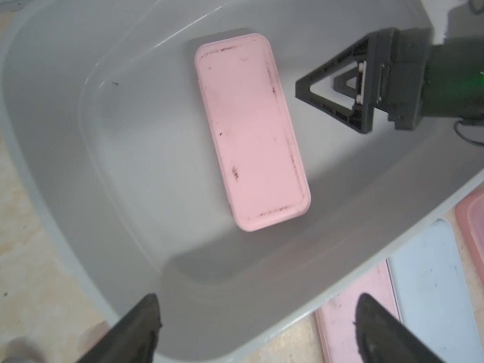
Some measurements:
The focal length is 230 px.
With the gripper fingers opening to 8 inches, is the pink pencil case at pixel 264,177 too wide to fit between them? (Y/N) N
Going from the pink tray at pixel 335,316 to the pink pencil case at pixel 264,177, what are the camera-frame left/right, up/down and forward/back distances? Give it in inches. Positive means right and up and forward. (-2.9, 5.4, 0.4)
